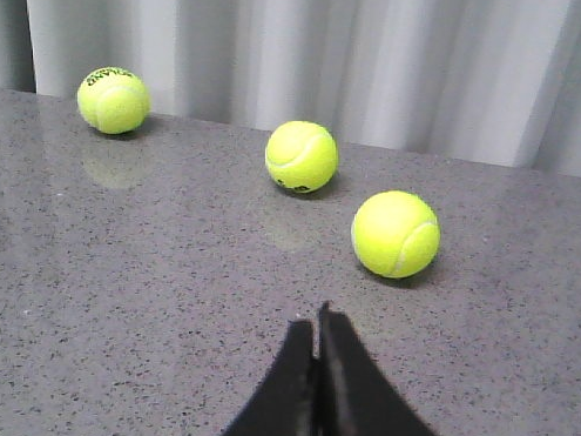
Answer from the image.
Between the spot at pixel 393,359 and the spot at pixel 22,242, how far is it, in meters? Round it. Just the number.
0.28
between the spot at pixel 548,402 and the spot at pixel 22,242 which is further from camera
spot at pixel 22,242
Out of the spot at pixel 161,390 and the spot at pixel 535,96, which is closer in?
spot at pixel 161,390
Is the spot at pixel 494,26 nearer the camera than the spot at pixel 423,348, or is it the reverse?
spot at pixel 423,348
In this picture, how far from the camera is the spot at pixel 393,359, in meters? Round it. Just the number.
0.38
